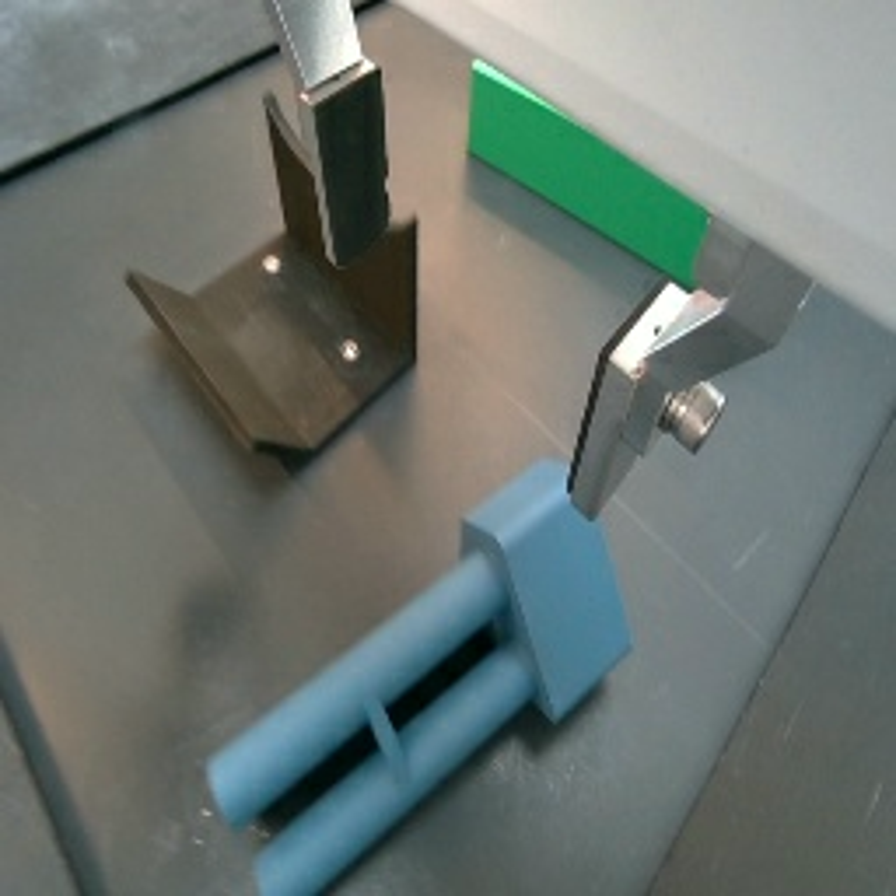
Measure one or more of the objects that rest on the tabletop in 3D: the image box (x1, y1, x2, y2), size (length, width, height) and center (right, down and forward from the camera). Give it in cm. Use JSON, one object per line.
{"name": "blue plastic part", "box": [462, 462, 630, 721], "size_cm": [5.9, 4.3, 6.6], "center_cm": [3.9, 4.5, 22.0]}

